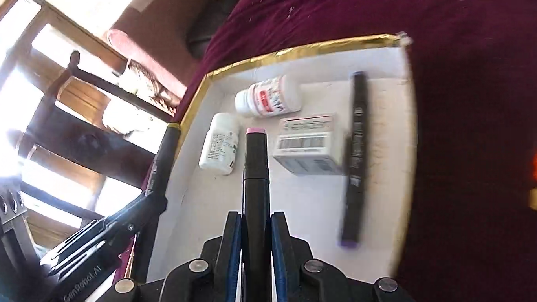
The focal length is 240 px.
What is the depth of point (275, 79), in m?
0.210
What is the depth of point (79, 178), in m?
2.402
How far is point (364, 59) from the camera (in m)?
0.175
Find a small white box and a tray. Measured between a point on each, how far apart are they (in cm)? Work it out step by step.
Small white box: at (308, 147), depth: about 15.9 cm
Tray: at (202, 198), depth: about 24.9 cm
Gap across the image: about 10.4 cm
Depth gap = 24.9 - 15.9 = 9.0 cm
Total distance = sqrt(gap across the image^2 + depth gap^2) = sqrt(10.4^2 + 9.0^2) = 13.8 cm
